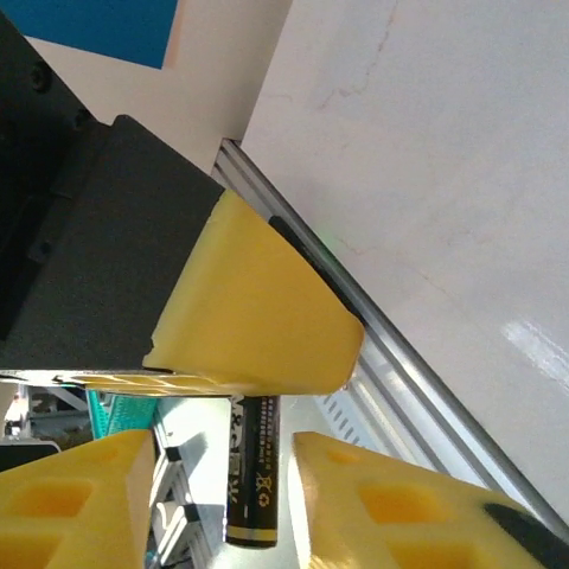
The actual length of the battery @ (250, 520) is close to 0.027 meters.
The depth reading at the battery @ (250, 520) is 0.086 meters.
